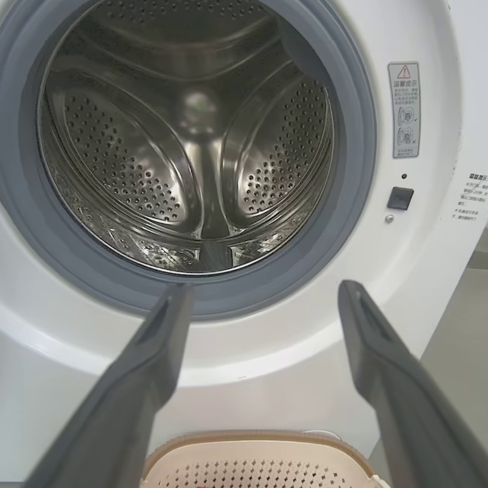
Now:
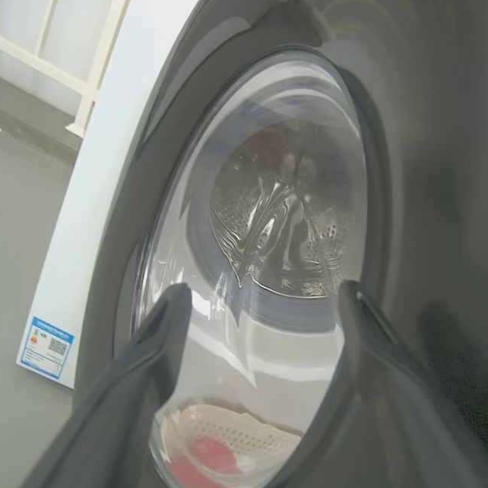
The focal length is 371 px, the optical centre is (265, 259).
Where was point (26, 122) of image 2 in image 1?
out of view
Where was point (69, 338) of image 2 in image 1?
out of view
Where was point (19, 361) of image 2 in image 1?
out of view
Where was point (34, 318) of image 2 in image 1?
out of view
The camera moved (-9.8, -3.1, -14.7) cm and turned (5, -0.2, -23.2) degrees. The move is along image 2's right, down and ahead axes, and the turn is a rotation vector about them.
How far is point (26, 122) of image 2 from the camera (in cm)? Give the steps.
In image 1: out of view, so can't triangulate
Estimated depth ≈ 102.5 cm
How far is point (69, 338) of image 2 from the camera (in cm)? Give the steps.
In image 1: out of view, so can't triangulate
Estimated depth ≈ 54.3 cm
